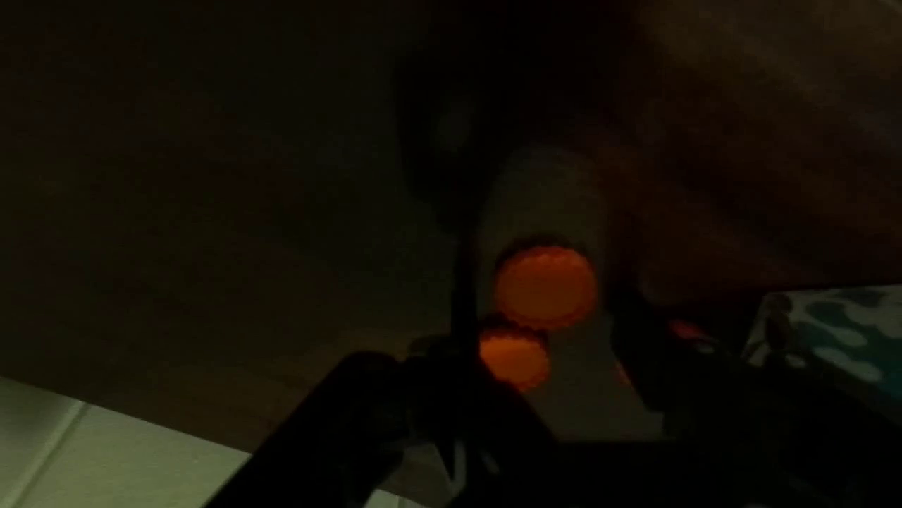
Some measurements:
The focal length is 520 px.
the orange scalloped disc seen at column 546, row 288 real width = 3.0 centimetres.
